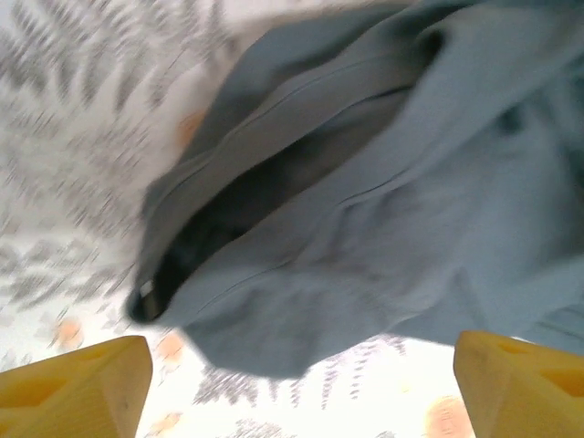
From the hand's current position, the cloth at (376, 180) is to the right.
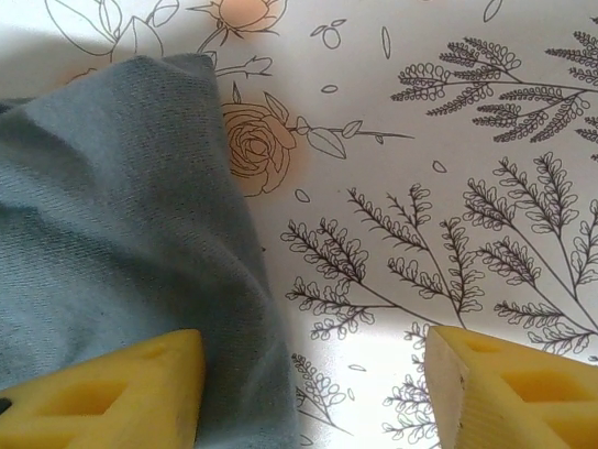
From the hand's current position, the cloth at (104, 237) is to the left.
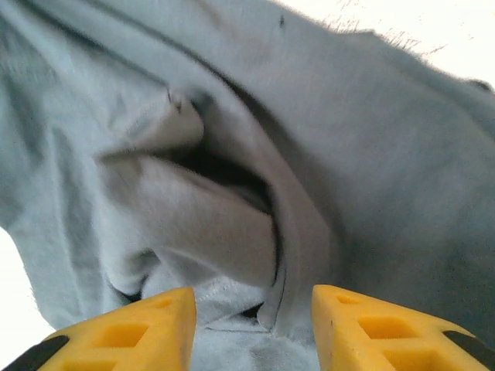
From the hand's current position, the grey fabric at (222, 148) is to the left.
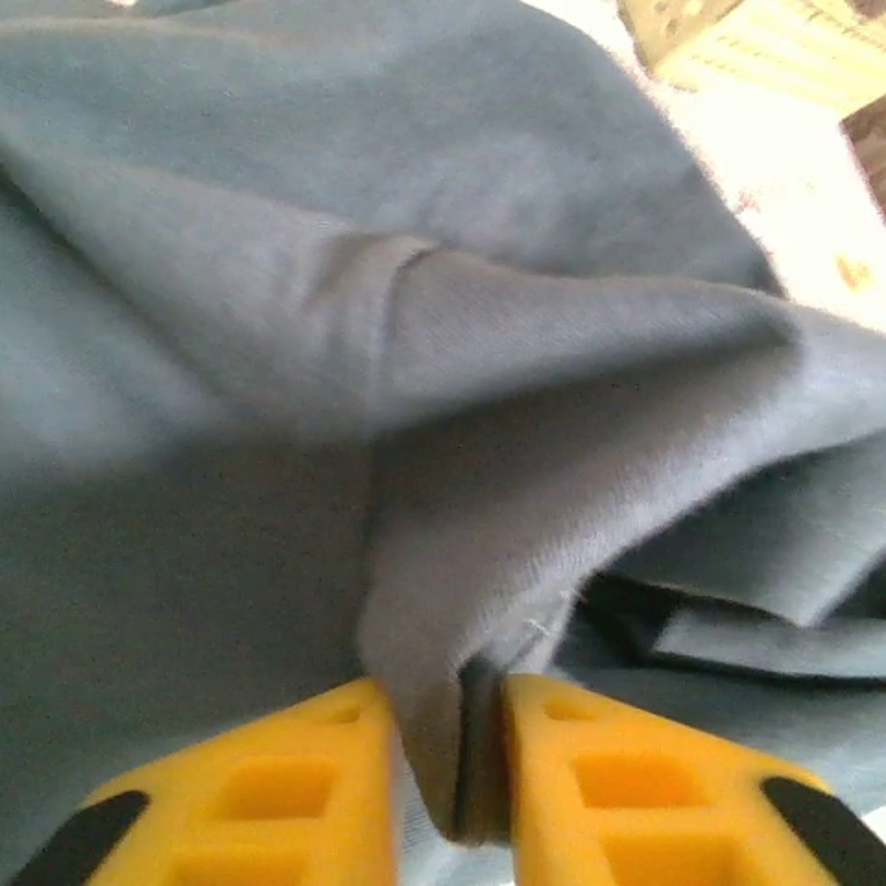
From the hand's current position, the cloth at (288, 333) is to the left.
